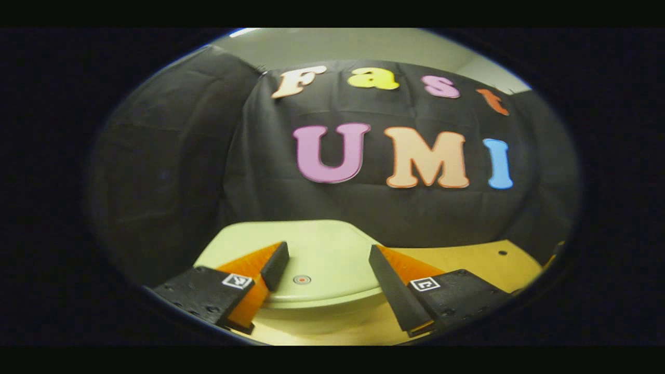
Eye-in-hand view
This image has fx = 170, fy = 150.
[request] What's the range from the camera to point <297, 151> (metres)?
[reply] About 0.680 m.
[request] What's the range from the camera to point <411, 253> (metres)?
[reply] About 0.603 m.
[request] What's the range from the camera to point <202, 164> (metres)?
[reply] About 0.523 m.
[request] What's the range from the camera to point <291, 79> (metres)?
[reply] About 0.671 m.
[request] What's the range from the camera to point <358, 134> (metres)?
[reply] About 0.596 m.
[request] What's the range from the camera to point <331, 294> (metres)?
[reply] About 0.107 m.
